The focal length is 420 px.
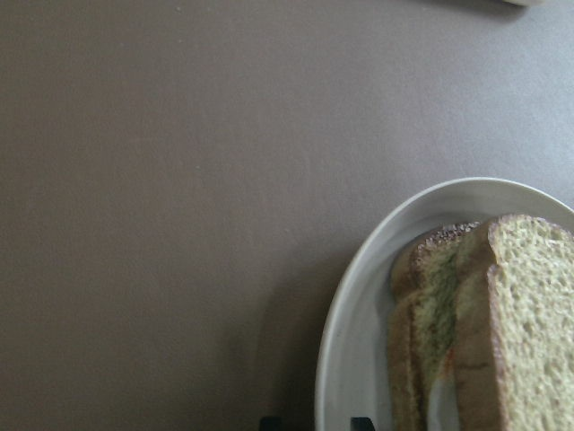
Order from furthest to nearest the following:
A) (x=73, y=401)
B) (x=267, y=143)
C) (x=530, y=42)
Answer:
(x=530, y=42), (x=267, y=143), (x=73, y=401)

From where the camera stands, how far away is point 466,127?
24.4 centimetres

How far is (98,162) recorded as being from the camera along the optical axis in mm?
165

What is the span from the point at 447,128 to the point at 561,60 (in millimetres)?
137

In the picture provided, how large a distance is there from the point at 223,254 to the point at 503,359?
109 millimetres

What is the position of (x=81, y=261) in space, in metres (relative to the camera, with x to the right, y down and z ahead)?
(-0.076, 0.016, 0.153)

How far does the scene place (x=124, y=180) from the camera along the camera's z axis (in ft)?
0.547

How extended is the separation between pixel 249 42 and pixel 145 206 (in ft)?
0.326

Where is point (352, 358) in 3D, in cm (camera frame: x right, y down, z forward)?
(2.7, 5.9, 17.4)

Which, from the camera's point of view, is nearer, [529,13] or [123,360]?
[123,360]

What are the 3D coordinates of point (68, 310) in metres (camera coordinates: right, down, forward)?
(-0.077, 0.033, 0.147)

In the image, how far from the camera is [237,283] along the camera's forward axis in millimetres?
171

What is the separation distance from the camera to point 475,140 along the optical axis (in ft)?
0.798

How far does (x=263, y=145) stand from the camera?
19.3cm

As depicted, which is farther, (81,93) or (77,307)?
(81,93)

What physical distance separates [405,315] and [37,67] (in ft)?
0.589

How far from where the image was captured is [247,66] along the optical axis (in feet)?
0.664

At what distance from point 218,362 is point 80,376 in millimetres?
48

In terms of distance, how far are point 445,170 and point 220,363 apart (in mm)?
155

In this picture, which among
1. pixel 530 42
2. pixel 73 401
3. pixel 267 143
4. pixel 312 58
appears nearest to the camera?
pixel 73 401

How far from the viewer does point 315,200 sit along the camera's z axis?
0.194m

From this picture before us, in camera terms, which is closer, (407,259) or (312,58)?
(407,259)

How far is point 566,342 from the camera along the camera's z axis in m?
0.156
